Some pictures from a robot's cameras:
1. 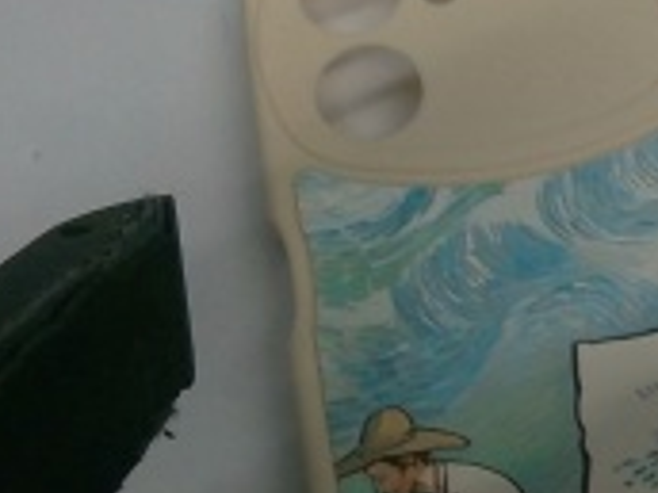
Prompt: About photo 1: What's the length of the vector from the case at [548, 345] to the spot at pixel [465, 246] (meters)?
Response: 0.02 meters

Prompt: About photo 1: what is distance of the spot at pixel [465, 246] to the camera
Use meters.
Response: 0.13 meters

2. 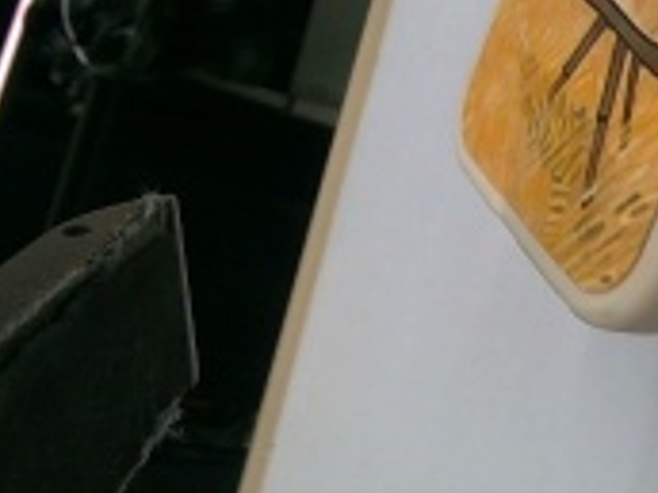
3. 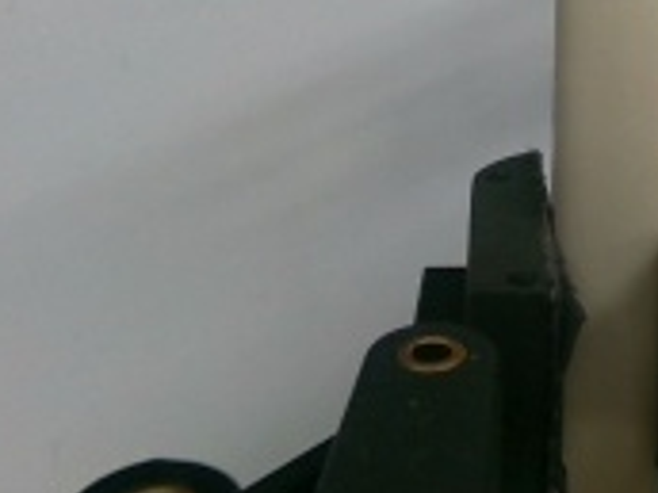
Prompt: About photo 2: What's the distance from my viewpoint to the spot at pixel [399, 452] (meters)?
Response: 0.32 meters

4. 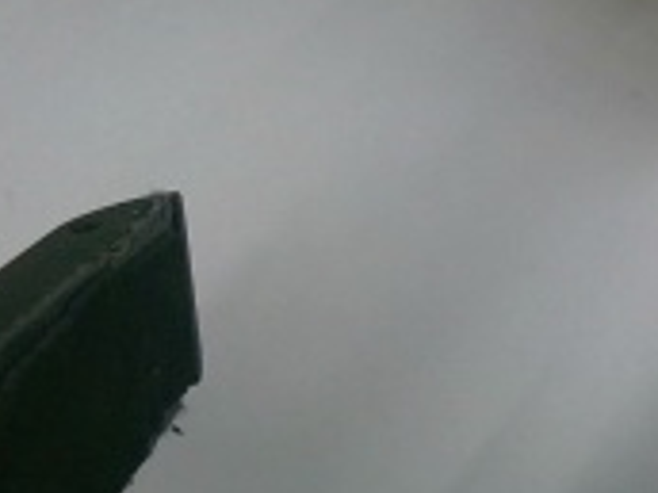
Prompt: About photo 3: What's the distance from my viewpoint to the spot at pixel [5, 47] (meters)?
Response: 0.30 meters

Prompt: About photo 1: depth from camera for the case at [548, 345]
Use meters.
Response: 0.12 meters

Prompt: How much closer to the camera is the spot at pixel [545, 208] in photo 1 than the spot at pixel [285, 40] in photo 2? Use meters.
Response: 1.56 meters

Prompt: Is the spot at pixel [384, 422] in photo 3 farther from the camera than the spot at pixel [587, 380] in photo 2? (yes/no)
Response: no

